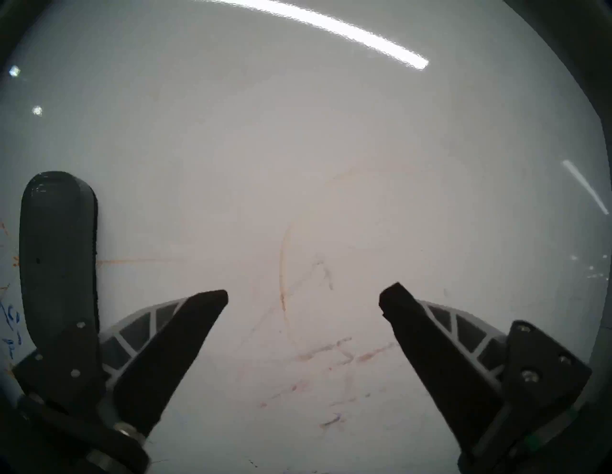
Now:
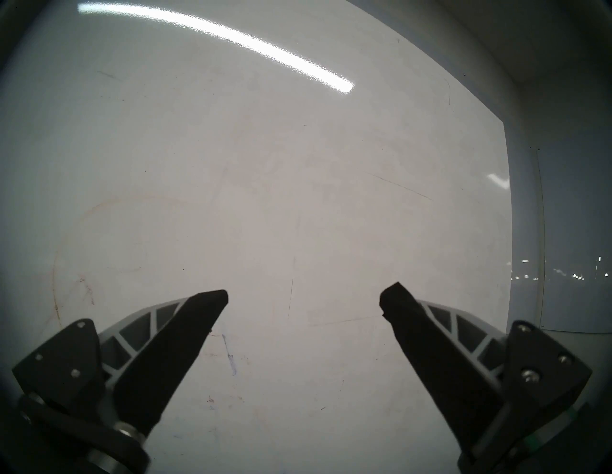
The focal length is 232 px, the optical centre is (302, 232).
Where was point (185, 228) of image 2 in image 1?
[424, 205]
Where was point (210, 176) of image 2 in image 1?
[441, 150]
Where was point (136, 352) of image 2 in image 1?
on the gripper
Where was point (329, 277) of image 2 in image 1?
[526, 262]
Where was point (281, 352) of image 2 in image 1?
hidden
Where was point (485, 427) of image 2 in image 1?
on the gripper
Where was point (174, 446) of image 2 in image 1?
[382, 439]
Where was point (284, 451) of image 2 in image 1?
hidden
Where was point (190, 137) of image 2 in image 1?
[420, 106]
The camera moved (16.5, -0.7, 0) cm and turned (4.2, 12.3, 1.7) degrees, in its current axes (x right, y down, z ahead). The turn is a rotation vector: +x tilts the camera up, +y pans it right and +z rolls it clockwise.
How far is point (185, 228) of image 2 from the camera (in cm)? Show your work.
In image 1: (424, 205)
Lens distortion: small
Without the rotation = (424, 205) rotated by (-4.2, -12.3, -1.7) degrees = (365, 221)
Parallax in x = 365 - 185 = 180 px
Pixels from centre = 365 - 302 = 63 px
Depth = (focal length × move right - pixels from centre × move ahead) / parallax = (232 × 16.5 - 63 × 0) / 180 = (3828 - 0) / 180 = 3828 / 180 = 21.3 cm
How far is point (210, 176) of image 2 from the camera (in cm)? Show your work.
In image 1: (441, 150)
Lens distortion: too large to triangulate
Estimated depth ≈ 21.9 cm
